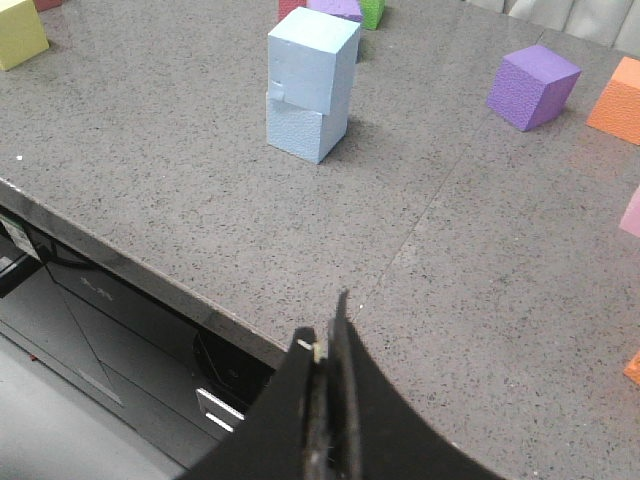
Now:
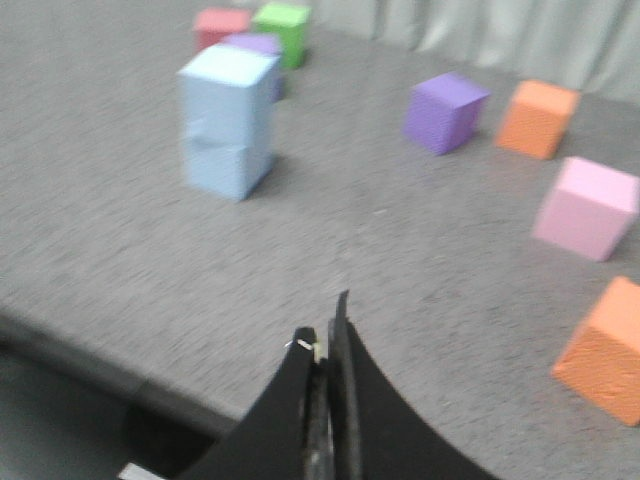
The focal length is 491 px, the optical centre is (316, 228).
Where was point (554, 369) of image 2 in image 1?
[628, 367]
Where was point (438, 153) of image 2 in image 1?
[522, 129]
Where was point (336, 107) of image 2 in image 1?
[418, 73]
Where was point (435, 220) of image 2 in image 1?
[514, 200]
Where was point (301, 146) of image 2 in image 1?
[380, 112]
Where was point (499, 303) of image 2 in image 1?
[575, 292]
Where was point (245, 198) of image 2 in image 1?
[322, 161]
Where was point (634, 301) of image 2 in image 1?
out of view
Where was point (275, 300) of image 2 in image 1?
[348, 266]
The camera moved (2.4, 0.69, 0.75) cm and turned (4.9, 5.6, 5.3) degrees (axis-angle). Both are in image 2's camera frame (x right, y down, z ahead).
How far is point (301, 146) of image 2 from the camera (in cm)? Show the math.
Match in image 1: (380, 112)
Lens distortion: small
Corrected for the turn = (380, 112) rotated by (-4.9, -5.6, -5.3) degrees = (322, 153)
Shift in x = 322 - 301 = 21 px
Pixels from centre = 322 - 316 = 6 px
Depth = (focal length * move right - pixels from centre * move ahead) / shift = (491 * 2.4 - 6 * 0.75) / 21 = (1178.4 - 4.5) / 21 = 1173.9 / 21 = 55.9 cm
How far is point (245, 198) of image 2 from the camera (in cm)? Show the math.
Match in image 1: (322, 161)
Lens distortion: small
Corrected for the turn = (322, 161) rotated by (-4.9, -5.6, -5.3) degrees = (270, 205)
Shift in x = 270 - 245 = 25 px
Pixels from centre = 270 - 316 = -46 px
Depth = (focal length * move right - pixels from centre * move ahead) / shift = (491 * 2.4 - (-46) * 0.75) / 25 = (1178.4 - (-34.5)) / 25 = 1212.9 / 25 = 48.5 cm
